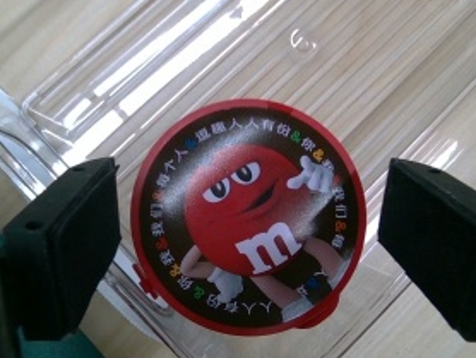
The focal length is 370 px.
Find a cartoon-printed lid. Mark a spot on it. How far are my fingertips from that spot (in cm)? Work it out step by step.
Where the fingertips would meet: pixel (257, 188), depth ≈ 11.2 cm
Cartoon-printed lid: pixel (247, 211), depth ≈ 8.6 cm
Ahead = object depth - fingertip depth = 8.6 - 11.2 = -2.6 cm
Right of the fingertips ≈ -0.5 cm
Down from the fingertips ≈ 0.5 cm
Straight-line distance = √(ahead² + right² + down²) = √((-2.6)² + (-0.5)² + 0.5²) = 2.7 cm
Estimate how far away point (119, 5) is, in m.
0.19
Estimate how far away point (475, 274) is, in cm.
7.0
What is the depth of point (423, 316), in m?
0.18
